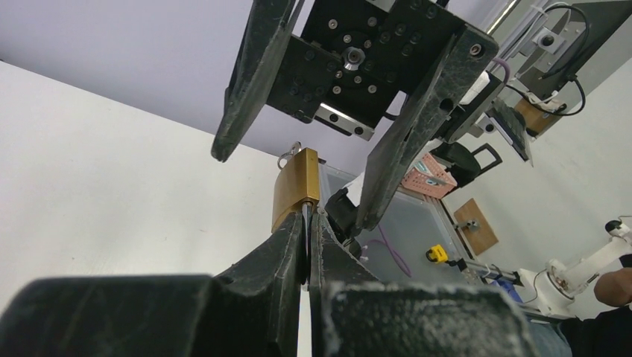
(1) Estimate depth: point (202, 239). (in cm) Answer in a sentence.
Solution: I'd say 57.8 centimetres.
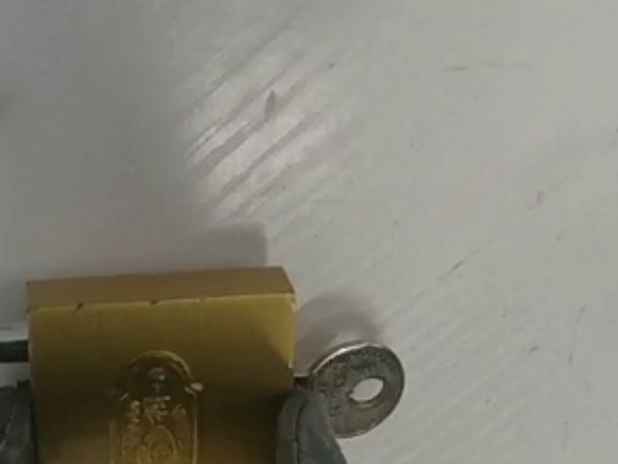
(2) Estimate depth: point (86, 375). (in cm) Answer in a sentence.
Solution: I'd say 12.9 centimetres.
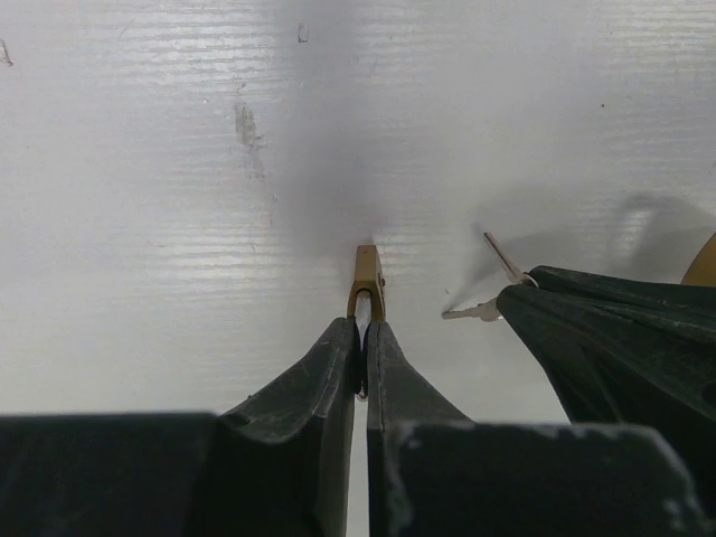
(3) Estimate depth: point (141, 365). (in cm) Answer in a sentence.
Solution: I'd say 20.3 centimetres.
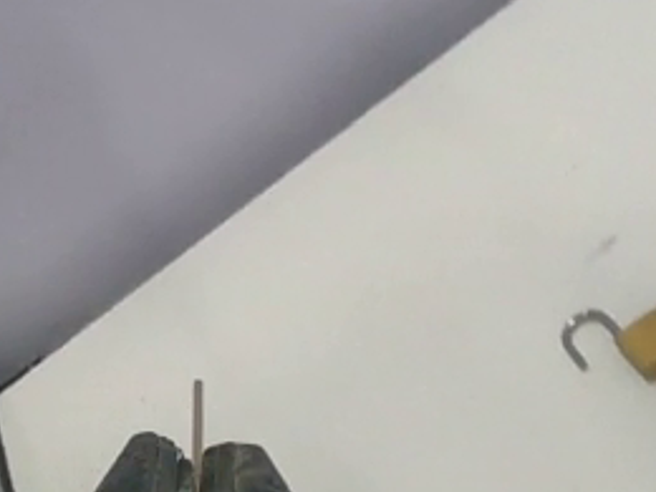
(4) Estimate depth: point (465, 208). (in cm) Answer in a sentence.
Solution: I'd say 75.1 centimetres.
